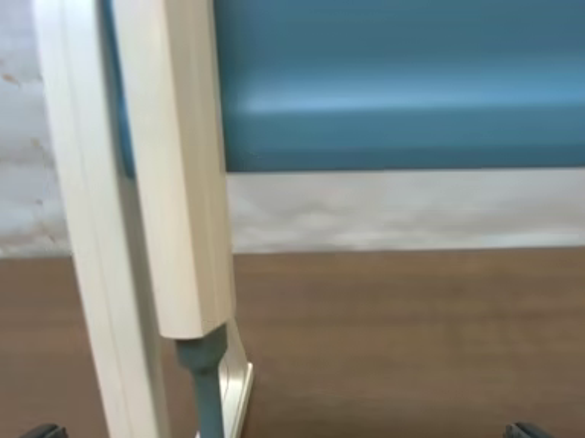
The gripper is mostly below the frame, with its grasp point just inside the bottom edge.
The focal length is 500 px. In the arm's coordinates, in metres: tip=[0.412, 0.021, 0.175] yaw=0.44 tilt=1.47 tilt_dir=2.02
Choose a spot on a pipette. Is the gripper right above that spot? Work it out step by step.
Pipette: at (192, 228)
Spot straight below the gripper: below the image
Gap right in the image ~ -0.025 m
Gap up in the image ~ 0.057 m
Image right, in the arm's axes = (cos(yaw), sin(yaw)) = (cos(0.44), sin(0.44)) = (0.905, 0.426)
Image up, in the arm's axes = (-sin(yaw), cos(yaw)) = (-0.426, 0.905)
Move = gap right * image right + gap up * image up = -0.025 * (0.905, 0.426) + 0.057 * (-0.426, 0.905) = (-0.047, 0.041) m
Goal = tip + move = (0.412, 0.021) + (-0.047, 0.041) = (0.365, 0.062) m
Length of the move = sqrt((-0.047)**2 + 0.041**2) = 0.062 m
Lined up (within 0.02 m)? 0.062 >= 0.02, so no
